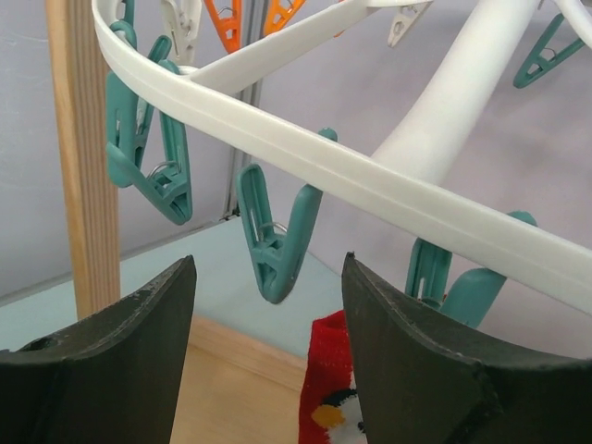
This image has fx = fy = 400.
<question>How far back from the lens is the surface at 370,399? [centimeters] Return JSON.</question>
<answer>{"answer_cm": 10.9}</answer>
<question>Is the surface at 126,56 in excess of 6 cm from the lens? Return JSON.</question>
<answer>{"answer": true}</answer>
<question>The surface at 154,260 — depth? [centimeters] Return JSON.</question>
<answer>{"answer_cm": 66.1}</answer>
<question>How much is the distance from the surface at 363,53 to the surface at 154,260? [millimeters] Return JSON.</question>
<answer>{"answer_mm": 459}</answer>
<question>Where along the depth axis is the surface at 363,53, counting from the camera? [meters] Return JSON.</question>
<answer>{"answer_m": 0.562}</answer>
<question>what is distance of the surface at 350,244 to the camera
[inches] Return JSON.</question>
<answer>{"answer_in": 27.1}</answer>
